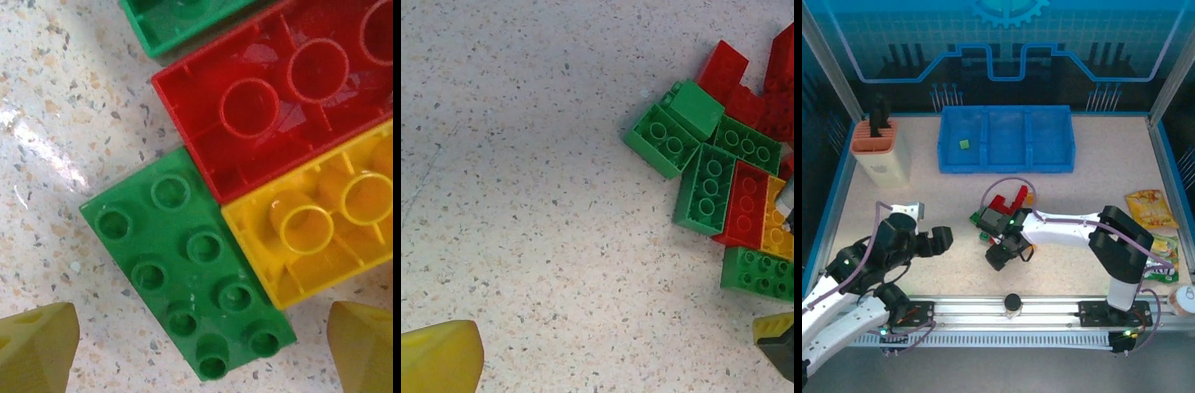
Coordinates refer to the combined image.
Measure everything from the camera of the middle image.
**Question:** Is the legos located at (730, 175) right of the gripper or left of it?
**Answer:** right

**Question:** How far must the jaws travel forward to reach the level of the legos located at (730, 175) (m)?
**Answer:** Looks like 0.211 meters.

